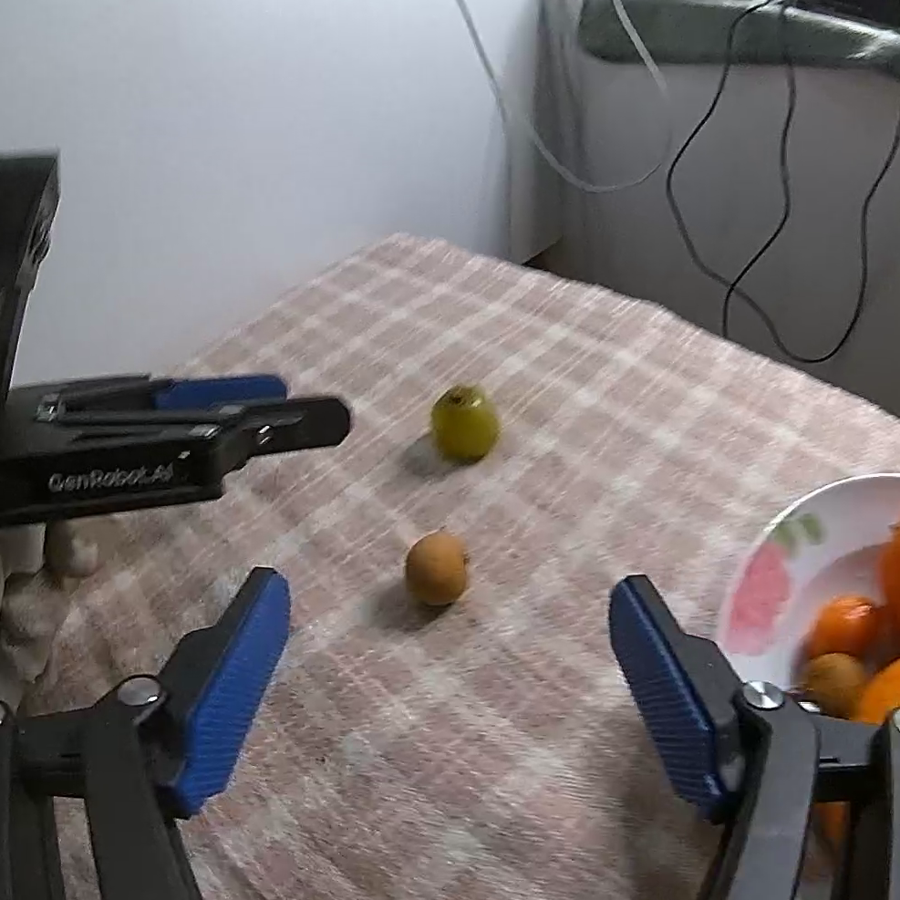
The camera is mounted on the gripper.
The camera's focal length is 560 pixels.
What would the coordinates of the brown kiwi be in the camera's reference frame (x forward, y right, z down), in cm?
(20.3, -0.2, 4.8)
